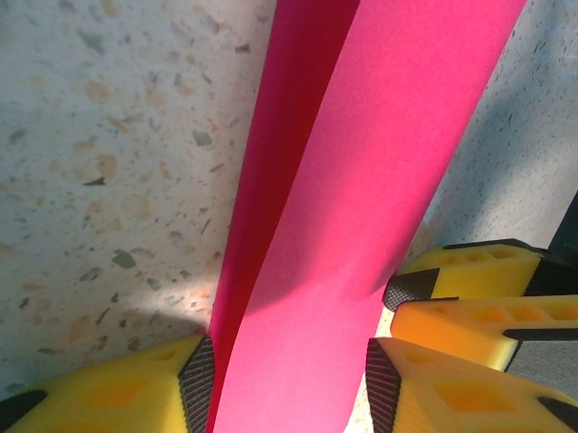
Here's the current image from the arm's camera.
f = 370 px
Need to know the nearer one: pixel (x=41, y=272) or the paper at (x=361, y=179). Tell me briefly. The nearer one is pixel (x=41, y=272).
distance from camera to pixel (x=174, y=271)? Roughly is fine. Tell me briefly. 3 inches or so.
Estimate how far from the lens pixel (x=321, y=224) is. Roughly is fine. Tell me briefly. Estimated at 4 inches.
Compare the depth of pixel (x=482, y=260) and pixel (x=410, y=140). Which is farther? Tell me briefly. Pixel (x=482, y=260).
Report the depth value at pixel (x=229, y=63). Roughly is fine. Tell me briefly. It's roughly 3 inches from the lens.
How far off is pixel (x=385, y=322) from whoever took this picture? Roughly is fine. Tell me briefly. I'd say 7 inches.
Work out how far the paper at (x=361, y=179) is from pixel (x=482, y=260). Roughly is fine. Tell me briefly. Roughly 4 inches in a straight line.
